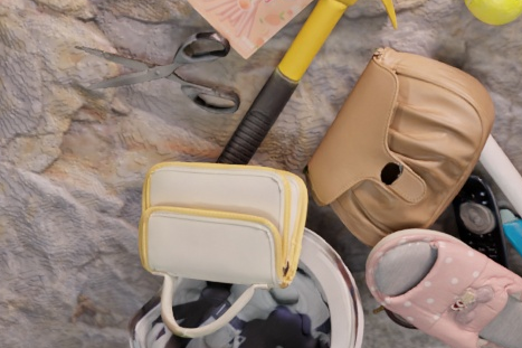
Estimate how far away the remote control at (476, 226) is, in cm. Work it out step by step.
Edges: (475, 173), (494, 261)
Physical size across the view ~ 9.6 cm
Size in the image = sqrt((494 - 475)**2 + (261 - 173)**2) = 90 px
Focal length ~ 1030 px
Distance from the camera = focal length * physical size / size in the image = 1030 * 9.6 / 90 = 109.9 cm
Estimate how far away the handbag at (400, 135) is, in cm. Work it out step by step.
Edges: (458, 68), (356, 238)
Physical size across the view ~ 19.9 cm
Size in the image = sqrt((458 - 356)**2 + (238 - 68)**2) = 198 px
Distance from the camera = focal length * physical size / size in the image = 1030 * 19.9 / 198 = 103.5 cm
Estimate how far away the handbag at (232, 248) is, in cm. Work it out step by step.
Edges: (199, 163), (199, 337)
Physical size across the view ~ 17.5 cm
Size in the image = 337 - 163 = 174 px
Distance from the camera = focal length * physical size / size in the image = 1030 * 17.5 / 174 = 103.6 cm
